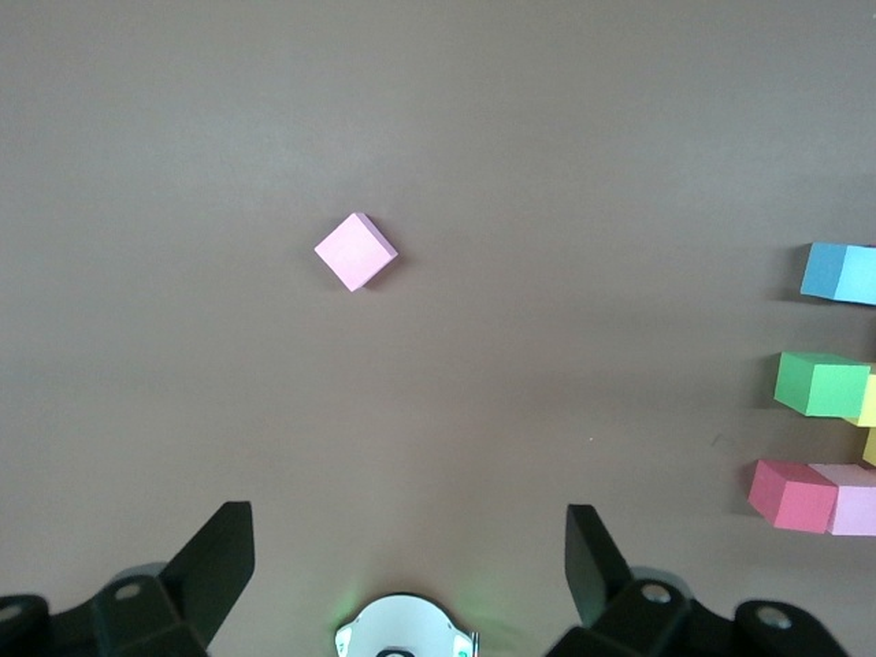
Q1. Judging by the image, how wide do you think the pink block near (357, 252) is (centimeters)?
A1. 6.4 centimeters.

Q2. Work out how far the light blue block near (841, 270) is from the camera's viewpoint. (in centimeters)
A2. 55.0 centimeters.

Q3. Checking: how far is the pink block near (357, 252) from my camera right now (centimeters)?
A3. 57.0 centimeters.

